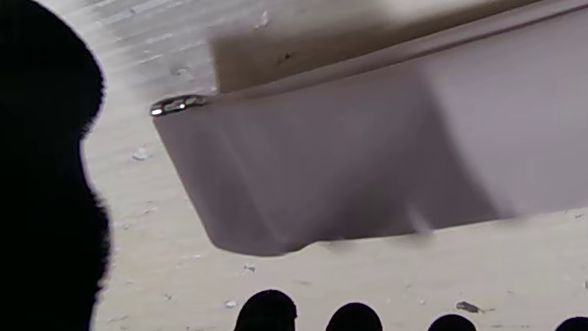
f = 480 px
- depth at the spot at pixel (523, 44) (centimeters): 11
- the spot at pixel (166, 57) depth from viewpoint (centimeters): 15
- camera-to-pouch at (529, 134) distance (centimeters): 13
- distant one of the spot at pixel (438, 103), the spot at pixel (142, 29): spot at pixel (142, 29)
- range to the spot at pixel (402, 141) (centimeters): 14
